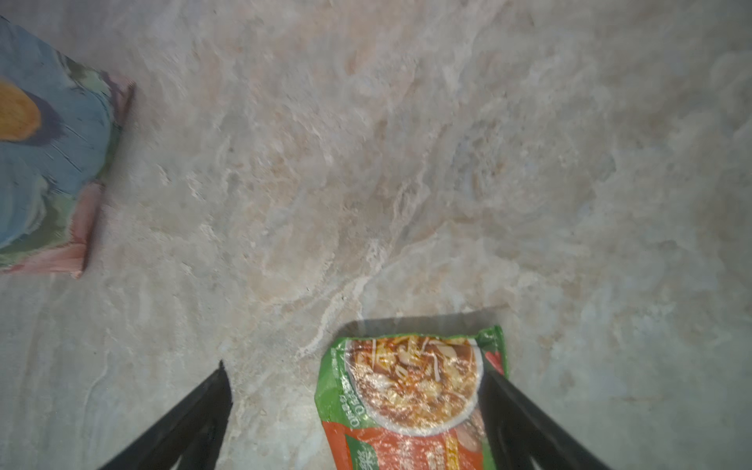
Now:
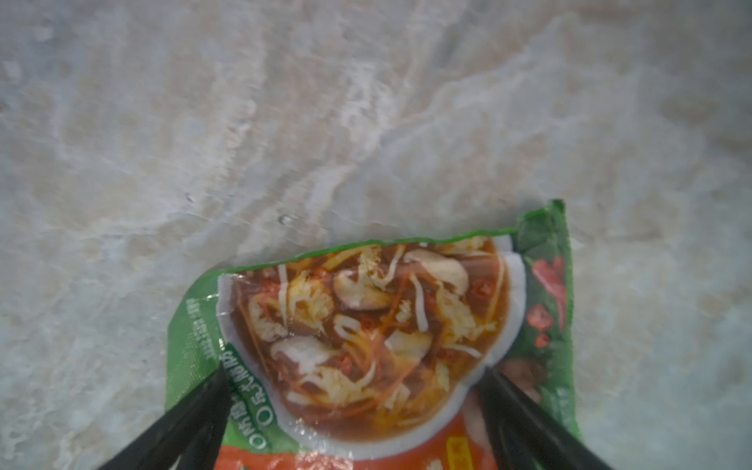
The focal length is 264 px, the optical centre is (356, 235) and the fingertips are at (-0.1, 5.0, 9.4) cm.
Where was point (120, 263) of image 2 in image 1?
[278, 315]
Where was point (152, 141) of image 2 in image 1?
[297, 268]
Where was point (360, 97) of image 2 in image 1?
[373, 251]
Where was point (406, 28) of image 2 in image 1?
[389, 227]
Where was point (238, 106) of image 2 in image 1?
[328, 255]
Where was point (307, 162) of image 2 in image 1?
[353, 275]
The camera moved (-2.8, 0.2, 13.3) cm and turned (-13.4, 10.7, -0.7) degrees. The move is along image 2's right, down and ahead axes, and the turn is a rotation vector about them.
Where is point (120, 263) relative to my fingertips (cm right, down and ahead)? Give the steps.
In image 1: (278, 315)
Lens distortion: small
With the camera's turn undone = (278, 315) rotated by (13.4, -10.7, 0.7) degrees = (225, 253)
Shift in x = 225 - 120 = 105 px
Pixels from centre = 225 - 356 = -131 px
Depth = (focal length * move right - pixels from centre * move ahead) / shift = (264 * (-2.8) - (-131) * 13.3) / 105 = (-739.2 - (-1742.3)) / 105 = 1003.1 / 105 = 9.6 cm
Right of the camera = (x - centre x) * depth / focal length = (120 - 356) * 9.6 / 264 = -8.6 cm
Down from the camera = (y - centre y) * depth / focal length = (263 - 235) * 9.6 / 264 = 1.0 cm
From the fingertips = (right, down, depth) - fingertips = (-8.6, 1.0, 9.6) - (-0.1, 5.0, 9.4) = (-8.5, -4.0, 0.2) cm
Between the fingers? no
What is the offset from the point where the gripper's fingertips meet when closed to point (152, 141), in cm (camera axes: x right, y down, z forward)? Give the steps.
In image 1: (297, 268)
Lens distortion: small
With the camera's turn undone = (297, 268) rotated by (13.4, -10.7, 0.7) degrees = (242, 205)
Shift in x = 242 - 152 = 90 px
Pixels from centre = 242 - 356 = -114 px
Depth = (focal length * move right - pixels from centre * move ahead) / shift = (264 * (-2.8) - (-114) * 13.3) / 90 = (-739.2 - (-1516.2)) / 90 = 777 / 90 = 8.6 cm
Right of the camera ≈ -6.6 cm
Down from the camera ≈ -2.9 cm
From the fingertips = (right, down, depth) - fingertips = (-6.6, -2.9, 8.6) - (-0.1, 5.0, 9.4) = (-6.5, -7.9, -0.8) cm
Between the fingers? no
